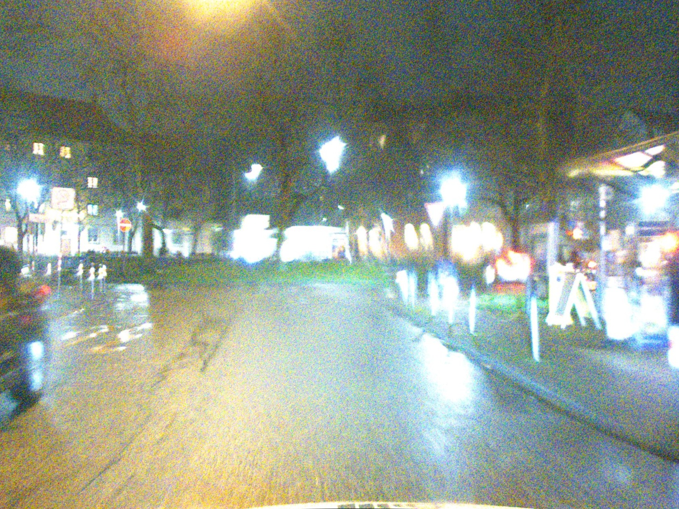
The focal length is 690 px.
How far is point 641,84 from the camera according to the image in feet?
51.0

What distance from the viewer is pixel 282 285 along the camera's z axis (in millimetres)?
31932

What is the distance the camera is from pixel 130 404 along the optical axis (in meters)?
6.70

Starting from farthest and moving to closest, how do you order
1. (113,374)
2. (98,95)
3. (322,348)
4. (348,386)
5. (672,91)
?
1. (98,95)
2. (672,91)
3. (322,348)
4. (113,374)
5. (348,386)

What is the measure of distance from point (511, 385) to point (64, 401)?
4856 mm

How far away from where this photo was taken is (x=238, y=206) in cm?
3171

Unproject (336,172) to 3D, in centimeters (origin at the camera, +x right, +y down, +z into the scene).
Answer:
(-13, -397, 3474)

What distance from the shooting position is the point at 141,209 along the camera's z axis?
108ft

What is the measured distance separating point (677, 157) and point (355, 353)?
5.04 metres

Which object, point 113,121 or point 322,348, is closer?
point 322,348

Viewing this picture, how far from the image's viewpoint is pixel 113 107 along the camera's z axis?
30689 millimetres

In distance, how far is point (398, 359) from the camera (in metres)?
9.51

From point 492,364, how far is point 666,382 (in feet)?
12.0

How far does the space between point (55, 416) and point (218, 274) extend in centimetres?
2553

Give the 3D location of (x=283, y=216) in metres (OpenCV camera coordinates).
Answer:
(-2.60, -1.67, 31.91)

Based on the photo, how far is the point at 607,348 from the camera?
9785mm

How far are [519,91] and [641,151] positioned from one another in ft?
31.5

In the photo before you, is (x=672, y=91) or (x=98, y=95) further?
(x=98, y=95)

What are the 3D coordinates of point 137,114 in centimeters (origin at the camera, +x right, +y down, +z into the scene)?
(-979, -649, 3344)

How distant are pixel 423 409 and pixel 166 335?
6525 millimetres

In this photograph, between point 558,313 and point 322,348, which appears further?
point 558,313

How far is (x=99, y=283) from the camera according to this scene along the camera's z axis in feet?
67.4

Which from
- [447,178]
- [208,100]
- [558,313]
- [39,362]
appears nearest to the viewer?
[39,362]
